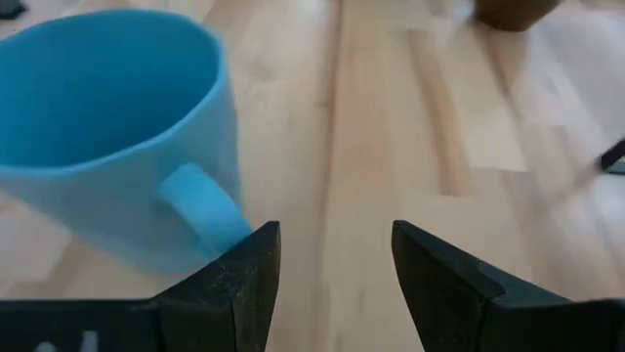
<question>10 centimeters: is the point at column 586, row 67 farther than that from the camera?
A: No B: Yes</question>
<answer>B</answer>
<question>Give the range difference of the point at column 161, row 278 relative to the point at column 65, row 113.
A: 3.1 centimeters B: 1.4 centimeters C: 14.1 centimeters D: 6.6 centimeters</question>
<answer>A</answer>
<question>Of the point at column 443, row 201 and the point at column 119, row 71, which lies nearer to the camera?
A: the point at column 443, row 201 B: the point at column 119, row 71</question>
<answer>B</answer>
